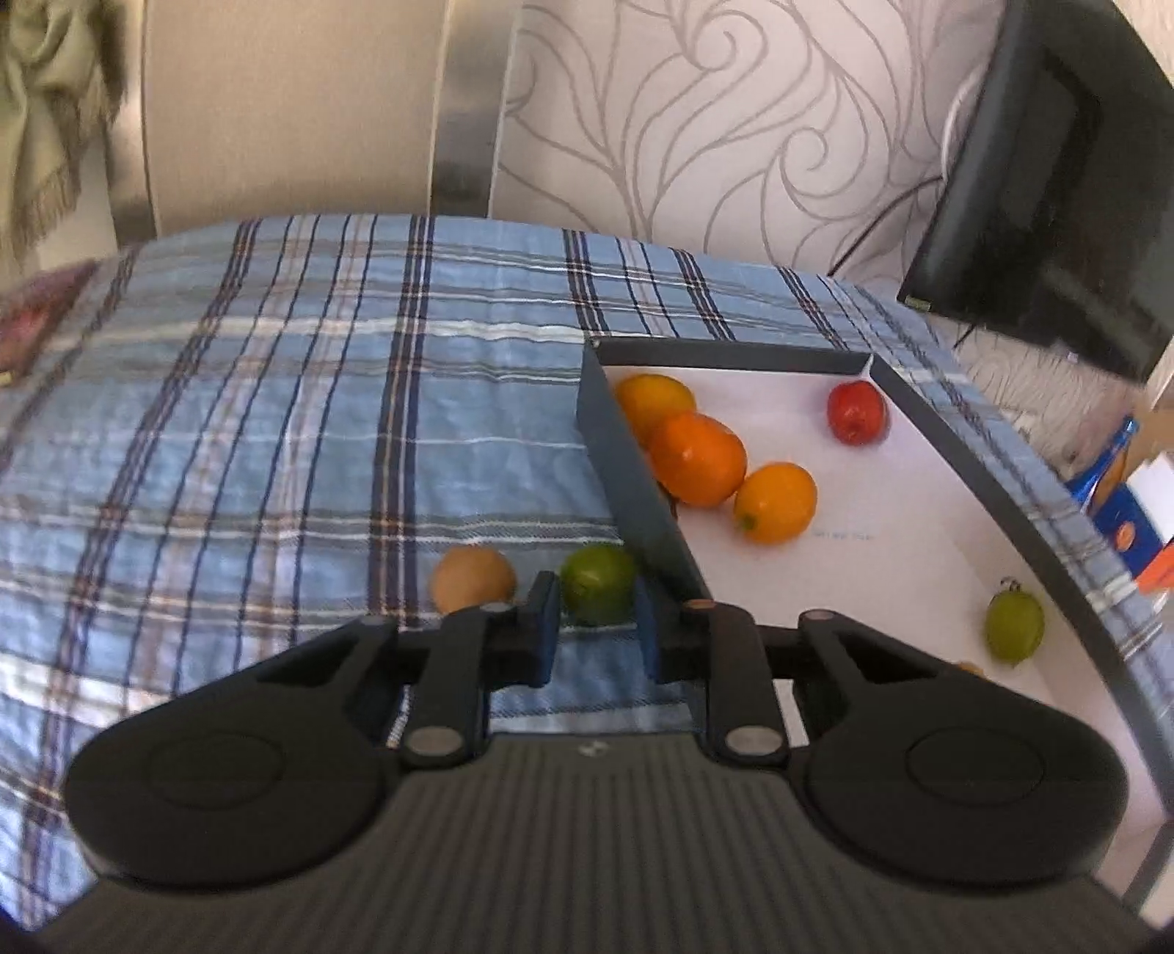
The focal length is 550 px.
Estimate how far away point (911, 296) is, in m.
0.529
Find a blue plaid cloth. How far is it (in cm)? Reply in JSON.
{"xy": [246, 452], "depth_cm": 19.6}
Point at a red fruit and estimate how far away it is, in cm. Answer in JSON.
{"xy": [858, 412], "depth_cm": 26.1}
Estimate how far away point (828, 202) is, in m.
0.528
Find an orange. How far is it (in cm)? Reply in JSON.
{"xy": [695, 455], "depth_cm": 19.8}
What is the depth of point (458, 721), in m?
0.061
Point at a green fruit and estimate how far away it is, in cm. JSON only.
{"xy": [1012, 614], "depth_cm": 16.9}
